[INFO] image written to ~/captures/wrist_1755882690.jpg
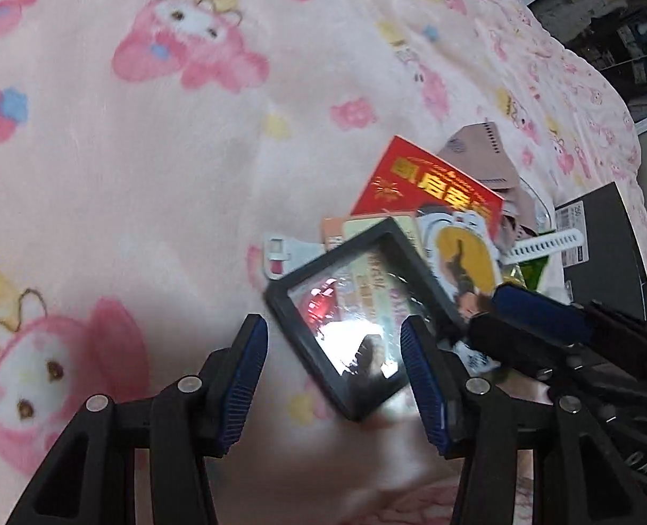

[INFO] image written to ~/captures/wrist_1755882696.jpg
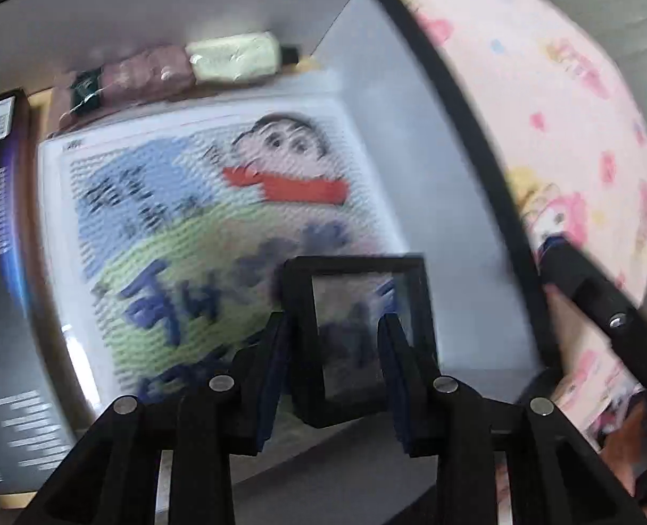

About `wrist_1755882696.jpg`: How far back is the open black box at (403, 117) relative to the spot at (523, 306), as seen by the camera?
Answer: 0.026 m.
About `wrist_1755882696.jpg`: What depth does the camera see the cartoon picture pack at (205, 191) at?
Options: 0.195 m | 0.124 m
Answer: 0.124 m
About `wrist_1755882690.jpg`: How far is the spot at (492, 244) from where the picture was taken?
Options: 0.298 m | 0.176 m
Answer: 0.176 m
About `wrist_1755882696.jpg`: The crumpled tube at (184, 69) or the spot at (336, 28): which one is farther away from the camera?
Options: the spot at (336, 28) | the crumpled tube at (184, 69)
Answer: the spot at (336, 28)
